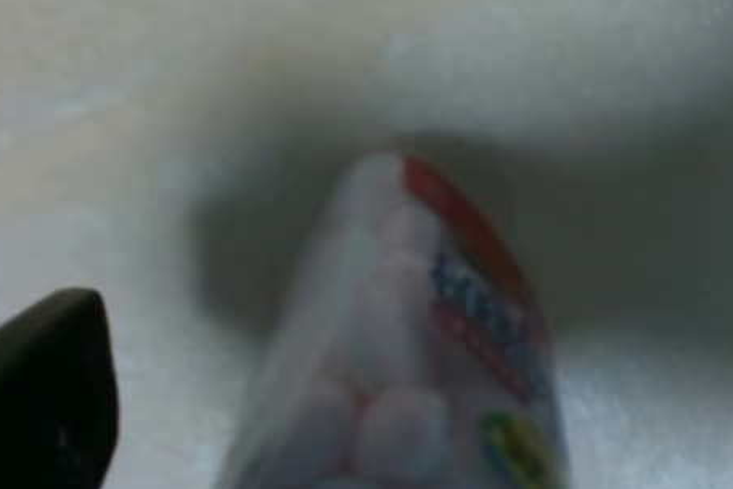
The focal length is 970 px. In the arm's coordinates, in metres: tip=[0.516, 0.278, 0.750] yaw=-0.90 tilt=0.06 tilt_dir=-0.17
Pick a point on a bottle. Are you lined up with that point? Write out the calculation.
Bottle: pixel (409, 369)
Spot straight below the gripper: (501, 354)
Gap right in the image ~ -0.012 m
Gap up in the image ~ 0.008 m
Image right, in the arm's axes = (cos(yaw), sin(yaw)) = (cos(-0.90), sin(-0.90)) = (0.622, -0.783)
Image up, in the arm's axes = (-sin(yaw), cos(yaw)) = (0.783, 0.622)
Move = gap right * image right + gap up * image up = -0.012 * (0.622, -0.783) + 0.008 * (0.783, 0.622) = (-0.001, 0.014) m
Goal = tip + move = (0.516, 0.278) + (-0.001, 0.014) = (0.515, 0.292) m
Distance to move = sqrt((-0.001)**2 + 0.014**2) = 0.014 m
Lined up (within 0.02 m)? 0.014 < 0.02, so yes
